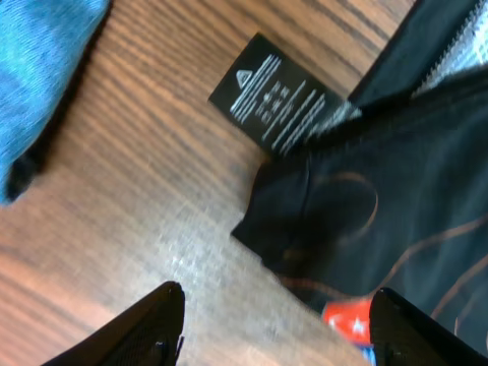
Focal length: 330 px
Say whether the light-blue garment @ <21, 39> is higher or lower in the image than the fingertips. Higher.
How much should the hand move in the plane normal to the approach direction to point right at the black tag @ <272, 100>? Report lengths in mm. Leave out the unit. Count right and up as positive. (-2, +47)
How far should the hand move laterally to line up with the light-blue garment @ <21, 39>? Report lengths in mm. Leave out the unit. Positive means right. -80
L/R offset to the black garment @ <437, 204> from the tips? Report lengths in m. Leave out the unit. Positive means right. +0.059
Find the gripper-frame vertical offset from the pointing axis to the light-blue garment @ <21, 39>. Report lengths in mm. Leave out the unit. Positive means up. +68
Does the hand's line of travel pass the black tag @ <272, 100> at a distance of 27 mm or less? No.
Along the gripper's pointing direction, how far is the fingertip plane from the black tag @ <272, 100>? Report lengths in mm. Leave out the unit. 48
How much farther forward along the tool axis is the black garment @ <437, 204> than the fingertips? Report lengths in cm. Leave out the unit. 3.5
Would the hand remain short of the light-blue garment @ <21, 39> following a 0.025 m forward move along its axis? Yes.
